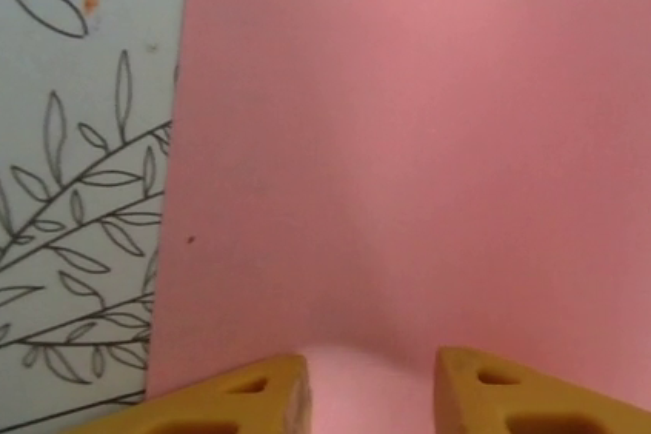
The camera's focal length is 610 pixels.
Is the paper at (488, 93) on the gripper's right or left side?
(a) left (b) right
b
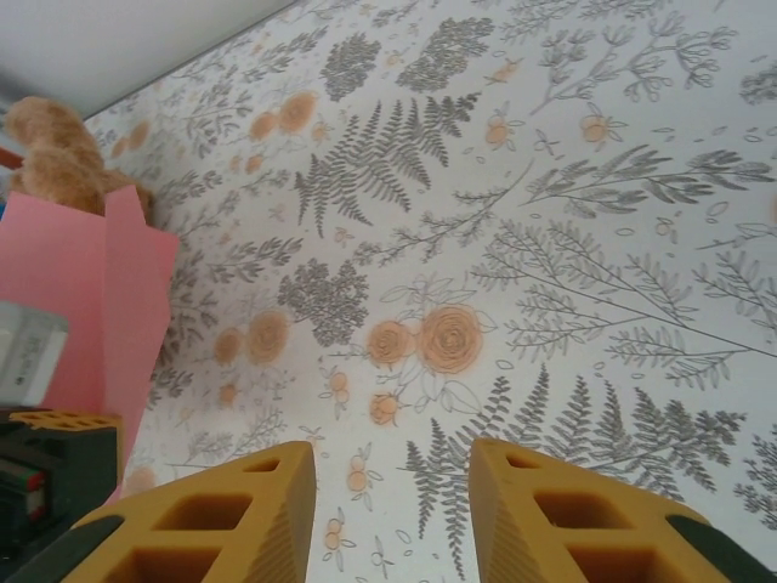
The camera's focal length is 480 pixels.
Is the brown teddy bear at (49, 152) on the gripper's right or left side?
(a) right (b) left
b
